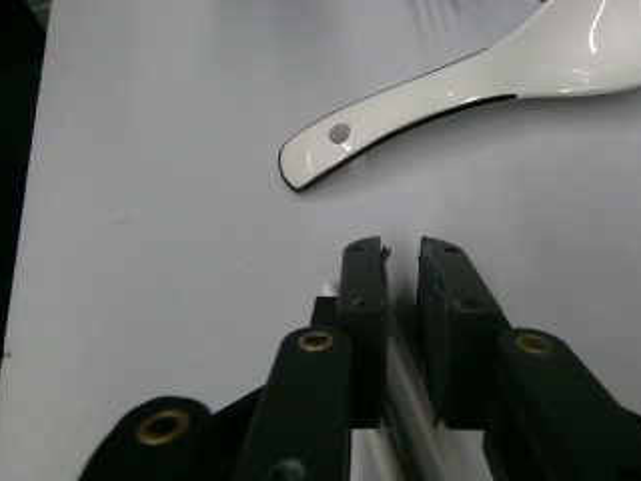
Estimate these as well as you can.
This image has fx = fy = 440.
<question>What is the range offset of the spot at pixel (273, 127) behind the spot at pixel (257, 343)?</question>
<answer>Approx. 2.2 centimetres.</answer>
<question>Which is further off, the spot at pixel (399, 341) or the spot at pixel (265, 277)?</question>
<answer>The spot at pixel (265, 277).</answer>
<question>What's the range from the camera to the spot at pixel (327, 119)?</question>
<answer>Approx. 12.2 centimetres.</answer>
